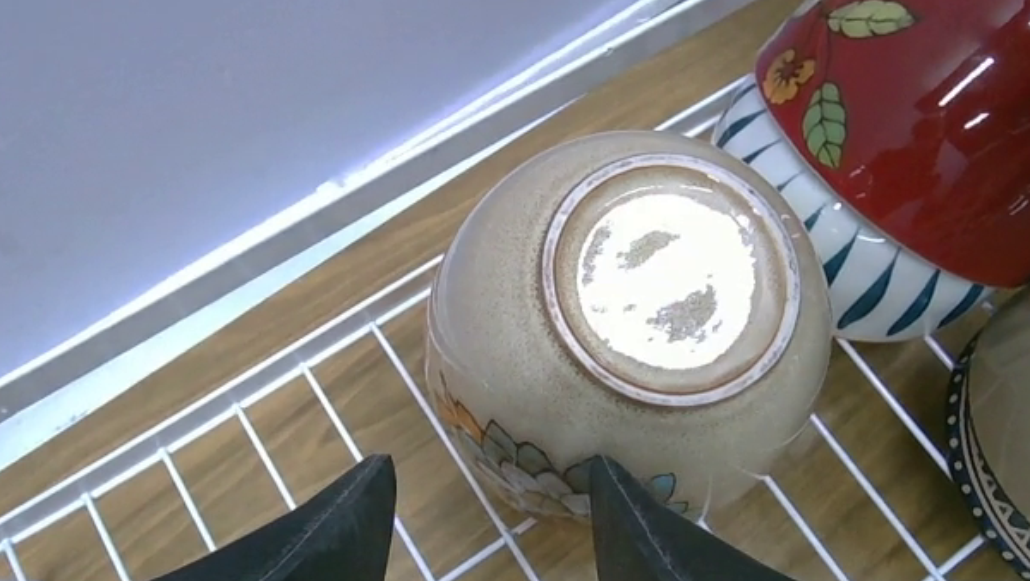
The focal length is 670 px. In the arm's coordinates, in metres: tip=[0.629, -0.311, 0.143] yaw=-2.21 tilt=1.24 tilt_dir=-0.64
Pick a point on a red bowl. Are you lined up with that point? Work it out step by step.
Red bowl: at (943, 105)
Going straight down, the gripper lands at: (499, 541)
Offset right in the picture ~ 0.116 m
Offset up in the picture ~ 0.094 m
Picture right, in the arm's axes = (cos(yaw), sin(yaw)) = (cos(-2.21), sin(-2.21)) = (-0.597, -0.803)
Picture up, in the arm's axes = (-sin(yaw), cos(yaw)) = (0.803, -0.597)
Move = offset right * picture right + offset up * picture up = 0.116 * (-0.597, -0.803) + 0.094 * (0.803, -0.597) = (0.006, -0.149) m
New position = tip + move = (0.629, -0.311) + (0.006, -0.149) = (0.635, -0.460) m
Length of the move = sqrt(0.006**2 + (-0.149)**2) = 0.149 m
Lined up (within 0.02 m)? 0.149 >= 0.02, so no
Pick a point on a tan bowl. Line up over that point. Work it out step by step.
Tan bowl: at (634, 311)
Going straight down, the gripper lands at: (499, 541)
Offset right in the picture ~ 0.031 m
Offset up in the picture ~ 0.032 m
Picture right, in the arm's axes = (cos(yaw), sin(yaw)) = (cos(-2.21), sin(-2.21)) = (-0.597, -0.803)
Picture up, in the arm's axes = (-sin(yaw), cos(yaw)) = (0.803, -0.597)
Move = offset right * picture right + offset up * picture up = 0.031 * (-0.597, -0.803) + 0.032 * (0.803, -0.597) = (0.007, -0.044) m
New position = tip + move = (0.629, -0.311) + (0.007, -0.044) = (0.636, -0.355) m
Length of the move = sqrt(0.007**2 + (-0.044)**2) = 0.045 m
Lined up to begin with (within 0.02 m)? 0.045 >= 0.02, so no
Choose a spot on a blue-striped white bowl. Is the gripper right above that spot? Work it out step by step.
Blue-striped white bowl: at (866, 269)
Going straight down, the gripper lands at: (499, 541)
Offset right in the picture ~ 0.108 m
Offset up in the picture ~ 0.066 m
Picture right, in the arm's axes = (cos(yaw), sin(yaw)) = (cos(-2.21), sin(-2.21)) = (-0.597, -0.803)
Picture up, in the arm's axes = (-sin(yaw), cos(yaw)) = (0.803, -0.597)
Move = offset right * picture right + offset up * picture up = 0.108 * (-0.597, -0.803) + 0.066 * (0.803, -0.597) = (-0.011, -0.126) m
New position = tip + move = (0.629, -0.311) + (-0.011, -0.126) = (0.618, -0.437) m
Length of the move = sqrt((-0.011)**2 + (-0.126)**2) = 0.126 m
Lined up (within 0.02 m)? 0.126 >= 0.02, so no
